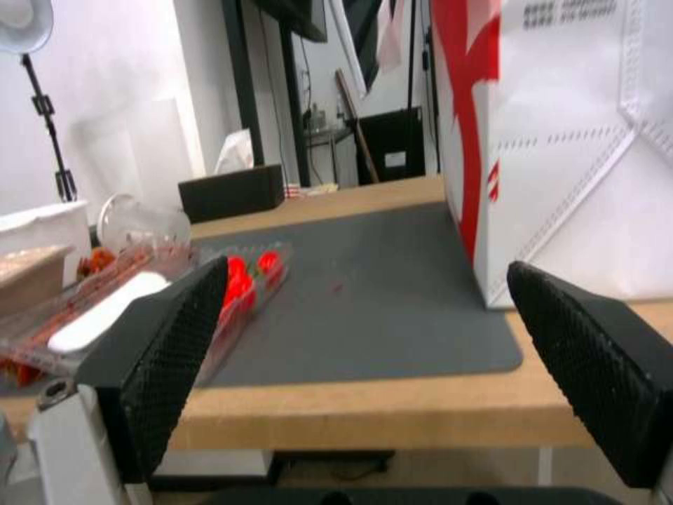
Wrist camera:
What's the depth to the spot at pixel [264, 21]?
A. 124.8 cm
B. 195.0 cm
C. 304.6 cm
A
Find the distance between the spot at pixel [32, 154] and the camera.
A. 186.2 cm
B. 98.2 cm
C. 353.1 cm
B
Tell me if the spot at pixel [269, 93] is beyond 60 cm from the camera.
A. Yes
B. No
A
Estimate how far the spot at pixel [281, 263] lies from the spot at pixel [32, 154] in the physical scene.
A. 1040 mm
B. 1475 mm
A
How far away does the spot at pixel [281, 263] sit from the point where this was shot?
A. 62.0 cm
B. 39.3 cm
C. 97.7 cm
B
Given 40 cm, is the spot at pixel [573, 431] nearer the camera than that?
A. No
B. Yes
B
